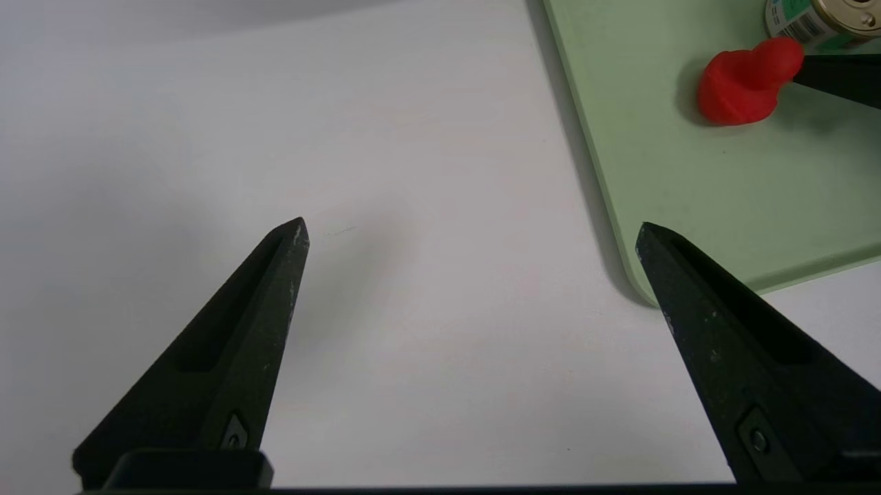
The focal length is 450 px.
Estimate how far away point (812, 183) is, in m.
0.271
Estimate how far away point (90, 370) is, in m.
0.224
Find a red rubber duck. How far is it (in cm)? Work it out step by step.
Pixel: (745, 78)
Opposite edges: (743, 50), (762, 119)
Size in the image = √((762 - 743)² + (119 - 50)²) = 72 px
Physical size ≈ 4.1 cm
Distance from the camera = focal length · physical size / size in the image = 450 · 4.1 / 72 = 25.6 cm
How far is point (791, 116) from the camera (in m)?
0.275
